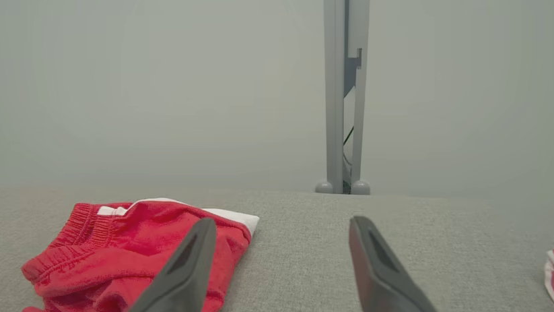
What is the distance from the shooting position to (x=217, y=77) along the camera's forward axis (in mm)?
694

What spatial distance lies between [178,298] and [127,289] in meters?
0.163

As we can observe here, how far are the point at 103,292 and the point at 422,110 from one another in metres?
0.608

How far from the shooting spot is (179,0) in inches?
25.69

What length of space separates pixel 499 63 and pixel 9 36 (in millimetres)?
975

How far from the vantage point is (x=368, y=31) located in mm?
619

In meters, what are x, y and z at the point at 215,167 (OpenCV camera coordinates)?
(-0.143, 0.028, 0.774)

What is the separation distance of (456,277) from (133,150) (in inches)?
28.84

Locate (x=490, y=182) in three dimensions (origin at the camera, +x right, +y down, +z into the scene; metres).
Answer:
(0.431, 0.054, 0.664)

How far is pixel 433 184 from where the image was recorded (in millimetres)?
695

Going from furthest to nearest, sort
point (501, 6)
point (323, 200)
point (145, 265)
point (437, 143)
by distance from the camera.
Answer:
point (437, 143) → point (501, 6) → point (323, 200) → point (145, 265)

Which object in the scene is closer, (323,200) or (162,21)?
(323,200)

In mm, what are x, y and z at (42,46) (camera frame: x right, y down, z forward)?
(-502, -232, 733)

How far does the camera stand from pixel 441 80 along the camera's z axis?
617 millimetres

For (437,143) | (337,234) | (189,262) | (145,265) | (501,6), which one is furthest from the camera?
(437,143)

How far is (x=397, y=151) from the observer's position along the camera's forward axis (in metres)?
0.689

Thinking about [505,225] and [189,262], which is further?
[505,225]

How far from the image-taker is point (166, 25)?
0.673m

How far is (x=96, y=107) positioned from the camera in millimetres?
769

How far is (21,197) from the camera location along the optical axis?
1.606ft

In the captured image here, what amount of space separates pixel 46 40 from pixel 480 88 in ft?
2.844

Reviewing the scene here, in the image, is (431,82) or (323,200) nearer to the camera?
(323,200)

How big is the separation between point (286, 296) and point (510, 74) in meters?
0.574
